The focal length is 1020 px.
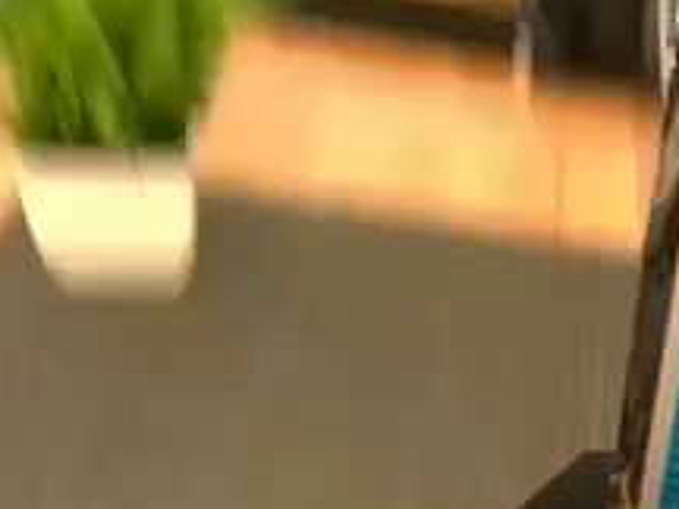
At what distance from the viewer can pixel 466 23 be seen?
0.72 meters

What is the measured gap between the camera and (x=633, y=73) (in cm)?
68.6

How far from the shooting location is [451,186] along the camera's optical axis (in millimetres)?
580

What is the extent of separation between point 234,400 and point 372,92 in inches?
10.83

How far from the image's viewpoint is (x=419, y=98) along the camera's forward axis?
658 mm

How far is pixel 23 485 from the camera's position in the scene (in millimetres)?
410

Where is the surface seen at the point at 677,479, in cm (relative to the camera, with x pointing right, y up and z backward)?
(2.3, -1.6, -6.8)

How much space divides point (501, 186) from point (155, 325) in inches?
8.25

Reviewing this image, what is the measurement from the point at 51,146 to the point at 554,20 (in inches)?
15.15

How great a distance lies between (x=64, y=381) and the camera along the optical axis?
0.45m

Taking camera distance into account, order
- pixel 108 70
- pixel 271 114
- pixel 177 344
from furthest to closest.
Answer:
pixel 271 114 > pixel 177 344 > pixel 108 70

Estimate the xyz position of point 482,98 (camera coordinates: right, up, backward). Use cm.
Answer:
(9.3, 10.0, -66.4)

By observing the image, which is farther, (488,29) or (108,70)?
(488,29)

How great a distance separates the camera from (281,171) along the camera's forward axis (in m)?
0.58

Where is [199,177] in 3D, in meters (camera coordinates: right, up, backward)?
(-0.068, 0.039, -0.574)

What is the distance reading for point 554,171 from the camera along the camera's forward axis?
0.60 m

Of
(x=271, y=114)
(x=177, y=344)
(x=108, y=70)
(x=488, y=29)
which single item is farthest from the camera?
(x=488, y=29)

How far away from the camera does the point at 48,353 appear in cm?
46.6

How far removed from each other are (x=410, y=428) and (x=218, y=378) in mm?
84

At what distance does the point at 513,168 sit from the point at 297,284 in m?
0.17

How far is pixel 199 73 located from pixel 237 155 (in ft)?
0.51

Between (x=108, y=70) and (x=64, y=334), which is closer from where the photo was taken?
(x=108, y=70)
